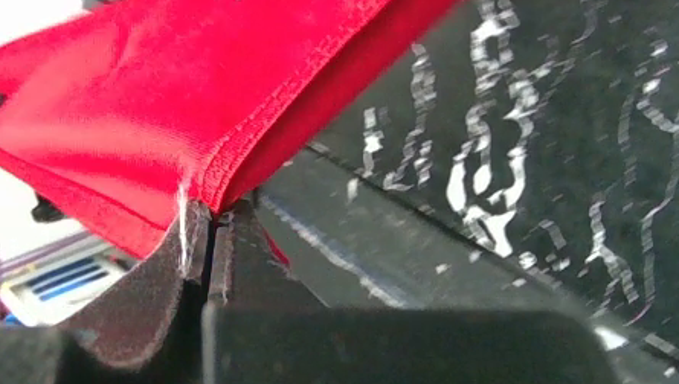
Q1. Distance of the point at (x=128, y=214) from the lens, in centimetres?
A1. I'd estimate 19.5 cm.

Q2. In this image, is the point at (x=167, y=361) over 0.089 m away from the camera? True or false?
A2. False

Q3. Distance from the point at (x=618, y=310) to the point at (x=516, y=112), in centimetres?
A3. Estimated: 9.2 cm.

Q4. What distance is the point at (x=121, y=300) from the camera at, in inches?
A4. About 3.4 in.

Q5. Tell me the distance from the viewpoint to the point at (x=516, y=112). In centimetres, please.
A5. I'd estimate 29.9 cm.

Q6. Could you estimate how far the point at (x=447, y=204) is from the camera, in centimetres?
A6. Approximately 35.5 cm.

